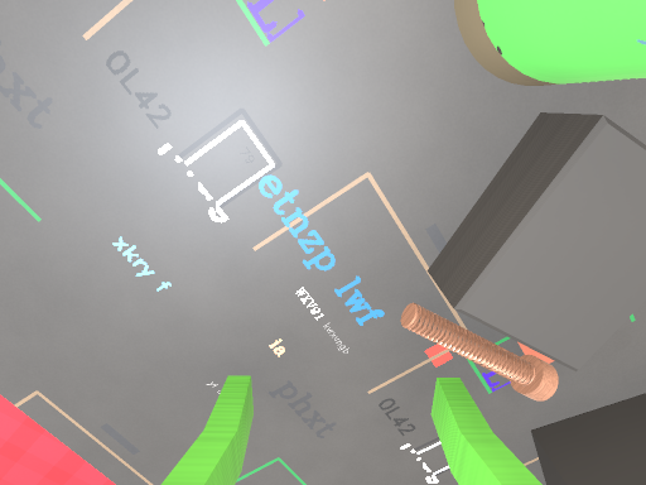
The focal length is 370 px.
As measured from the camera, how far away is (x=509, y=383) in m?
0.155

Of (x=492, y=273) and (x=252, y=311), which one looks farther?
(x=252, y=311)

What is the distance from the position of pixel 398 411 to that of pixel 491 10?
0.481ft

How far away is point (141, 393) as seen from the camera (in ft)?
0.495

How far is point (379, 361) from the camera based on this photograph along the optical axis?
0.488 feet

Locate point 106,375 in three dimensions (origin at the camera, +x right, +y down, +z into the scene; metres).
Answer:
(-0.087, 0.053, 0.147)

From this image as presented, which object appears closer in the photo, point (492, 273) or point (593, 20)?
point (593, 20)

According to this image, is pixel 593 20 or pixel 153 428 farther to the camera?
pixel 153 428

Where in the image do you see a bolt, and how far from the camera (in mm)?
(485, 353), 134 mm

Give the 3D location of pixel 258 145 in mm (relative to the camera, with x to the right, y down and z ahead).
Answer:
(-21, -31, 117)

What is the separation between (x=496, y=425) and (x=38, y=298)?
0.193m

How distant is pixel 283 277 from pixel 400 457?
0.345 feet

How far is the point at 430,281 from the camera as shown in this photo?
0.136 meters

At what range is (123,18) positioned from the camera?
10.4cm

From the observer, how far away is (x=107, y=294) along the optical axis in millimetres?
135

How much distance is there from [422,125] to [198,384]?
0.130 metres

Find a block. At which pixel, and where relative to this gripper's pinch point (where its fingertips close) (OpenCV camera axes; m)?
[555, 239], offset (0.056, -0.061, -0.044)

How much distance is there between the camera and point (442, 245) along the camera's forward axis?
13.2 centimetres

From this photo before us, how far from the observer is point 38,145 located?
0.379ft
